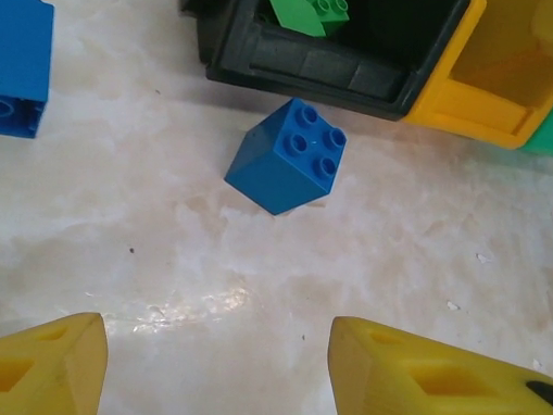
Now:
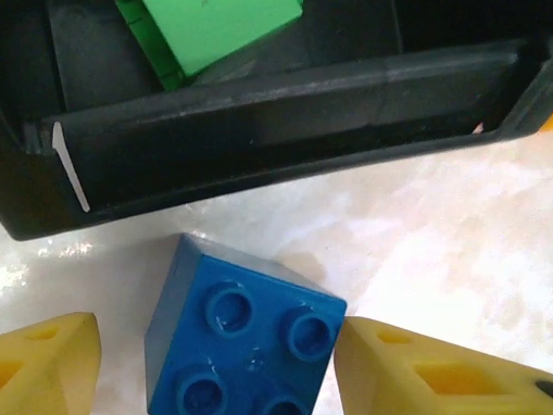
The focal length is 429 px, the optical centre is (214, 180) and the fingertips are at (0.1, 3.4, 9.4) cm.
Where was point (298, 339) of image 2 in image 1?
[333, 136]
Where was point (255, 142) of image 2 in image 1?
[304, 71]
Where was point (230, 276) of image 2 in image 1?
[307, 105]
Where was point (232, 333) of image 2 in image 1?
[311, 120]
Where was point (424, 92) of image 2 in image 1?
[369, 74]
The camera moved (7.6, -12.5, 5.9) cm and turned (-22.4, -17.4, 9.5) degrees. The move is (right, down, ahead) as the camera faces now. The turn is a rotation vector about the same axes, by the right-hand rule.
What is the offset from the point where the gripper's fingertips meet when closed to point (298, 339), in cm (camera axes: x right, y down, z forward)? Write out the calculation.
Match in image 1: (333, 136)
Lens distortion: small
Corrected for the turn = (333, 136) rotated by (22.4, 17.4, -9.5) degrees = (497, -115)
Shift in y = -115 − 339 = -454 px
Pixels from centre = -115 − 180 = -295 px
Depth = (focal length × move down − pixels from centre × move ahead) ÷ shift = (429 × (-12.5) − (-295) × 5.9) ÷ (-454) = (-5362.5 − (-1740.5)) ÷ (-454) = -3622 ÷ (-454) = 8.0 cm
Right of the camera = (x − centre x) × depth ÷ focal length = (298 − 214) × 8.0 ÷ 429 = 1.6 cm
Down from the camera = (y − centre y) × depth ÷ focal length = (339 − 180) × 8.0 ÷ 429 = 3.0 cm
From the fingertips = (right, down, depth) − fingertips = (1.6, 3.0, 8.0) − (0.1, 3.4, 9.4) = (1.5, -0.4, -1.4) cm
Between the fingers? maybe
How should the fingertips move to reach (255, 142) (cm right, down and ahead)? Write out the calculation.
Match in image 1: (304, 71)
Lens distortion: small
Corrected for the turn = (304, 71) rotated by (22.4, 17.4, -9.5) degrees = (452, -206)
Shift in y = -206 − 142 = -348 px
Pixels from centre = -206 − 180 = -386 px
Depth = (focal length × move down − pixels from centre × move ahead) ÷ shift = (429 × (-12.5) − (-386) × 5.9) ÷ (-348) = (-5362.5 − (-2277.4)) ÷ (-348) = -3085.1 ÷ (-348) = 8.9 cm
Right of the camera = (x − centre x) × depth ÷ focal length = (255 − 214) × 8.9 ÷ 429 = 0.9 cm
Down from the camera = (y − centre y) × depth ÷ focal length = (142 − 180) × 8.9 ÷ 429 = -0.8 cm
From the fingertips = (right, down, depth) − fingertips = (0.9, -0.8, 8.9) − (0.1, 3.4, 9.4) = (0.8, -4.2, -0.5) cm
Between the fingers? no
